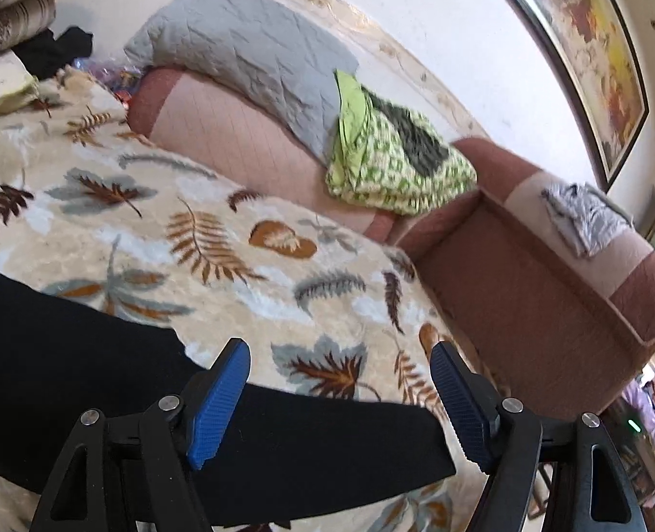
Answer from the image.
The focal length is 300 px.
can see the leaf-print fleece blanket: True
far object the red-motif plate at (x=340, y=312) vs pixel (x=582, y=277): Not in view
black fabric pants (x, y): (x=101, y=381)
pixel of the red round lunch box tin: No red round lunch box tin in view
